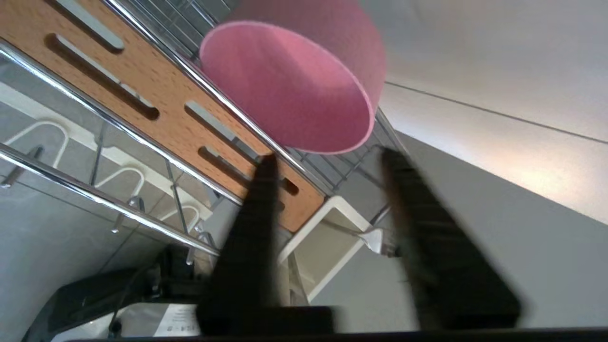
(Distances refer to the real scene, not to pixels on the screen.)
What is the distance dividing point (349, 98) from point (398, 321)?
0.609 ft

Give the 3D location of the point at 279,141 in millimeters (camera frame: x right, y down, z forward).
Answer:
(-17, -24, 230)

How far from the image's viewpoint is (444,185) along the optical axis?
290 mm

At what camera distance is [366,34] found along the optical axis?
158mm

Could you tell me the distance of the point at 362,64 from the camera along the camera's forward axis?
0.15 metres

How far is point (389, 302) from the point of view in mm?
267

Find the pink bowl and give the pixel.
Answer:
(294,80)

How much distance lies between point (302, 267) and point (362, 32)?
0.751 ft

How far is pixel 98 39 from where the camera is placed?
0.16 metres

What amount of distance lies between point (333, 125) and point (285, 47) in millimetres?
65

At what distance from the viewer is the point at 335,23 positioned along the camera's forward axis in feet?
0.47

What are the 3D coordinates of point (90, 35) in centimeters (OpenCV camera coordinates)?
(-10.7, -7.0, 15.6)

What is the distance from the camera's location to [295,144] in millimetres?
232

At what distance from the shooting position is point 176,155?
195 mm
